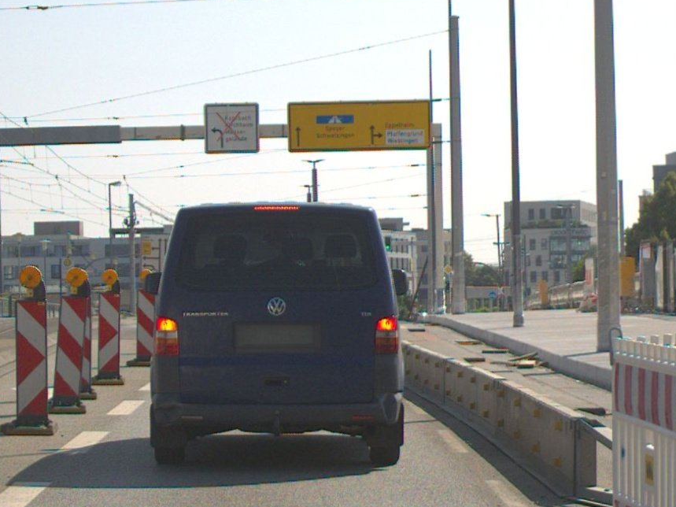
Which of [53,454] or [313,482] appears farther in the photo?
[53,454]

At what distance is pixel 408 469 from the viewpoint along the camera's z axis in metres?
19.7

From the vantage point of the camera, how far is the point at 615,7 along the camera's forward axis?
140ft

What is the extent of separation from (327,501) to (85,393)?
10.8 metres

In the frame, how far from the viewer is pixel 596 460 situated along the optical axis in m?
17.1

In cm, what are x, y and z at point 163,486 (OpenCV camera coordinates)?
(-118, 156, 1816)

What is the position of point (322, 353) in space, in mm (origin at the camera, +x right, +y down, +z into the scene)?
(-108, 693, 18871)

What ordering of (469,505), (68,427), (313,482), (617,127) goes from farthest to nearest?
(617,127) > (68,427) > (313,482) > (469,505)

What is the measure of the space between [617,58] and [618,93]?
0.54 metres

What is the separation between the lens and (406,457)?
1955cm

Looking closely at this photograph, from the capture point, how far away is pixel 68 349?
2414cm

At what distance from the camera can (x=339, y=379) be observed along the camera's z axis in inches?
749

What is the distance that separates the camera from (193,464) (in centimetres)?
1955

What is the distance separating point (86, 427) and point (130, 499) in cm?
769

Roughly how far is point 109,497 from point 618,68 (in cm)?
2623

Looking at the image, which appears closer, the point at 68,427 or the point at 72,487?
the point at 72,487

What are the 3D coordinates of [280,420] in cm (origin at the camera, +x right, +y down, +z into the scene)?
(-41, 117, 1901)

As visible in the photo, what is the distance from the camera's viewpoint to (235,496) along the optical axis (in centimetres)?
1753

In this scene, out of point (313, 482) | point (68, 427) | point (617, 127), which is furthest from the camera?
point (617, 127)

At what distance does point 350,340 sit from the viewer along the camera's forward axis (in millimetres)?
19064

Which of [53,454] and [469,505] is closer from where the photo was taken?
[469,505]

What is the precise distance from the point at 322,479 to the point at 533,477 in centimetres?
154

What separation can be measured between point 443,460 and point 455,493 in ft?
9.44
